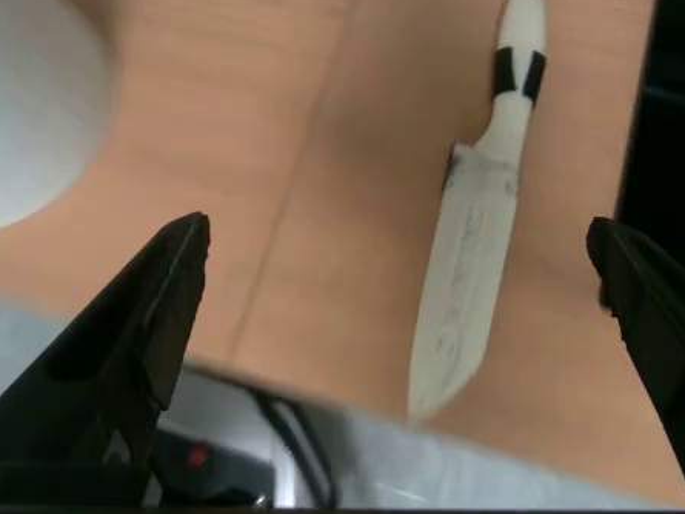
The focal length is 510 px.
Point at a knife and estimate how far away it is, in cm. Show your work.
Location: (474, 243)
Endpoints: (442, 198), (514, 213)
Size in the image = sqrt((514 - 442)^2 + (213 - 198)^2) = 74 px
Actual size: about 4.6 cm
Depth = focal length * actual size / size in the image = 510 * 4.6 / 74 = 31.7 cm
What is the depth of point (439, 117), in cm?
34.7
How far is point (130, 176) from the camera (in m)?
0.339
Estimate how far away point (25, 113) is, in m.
0.269
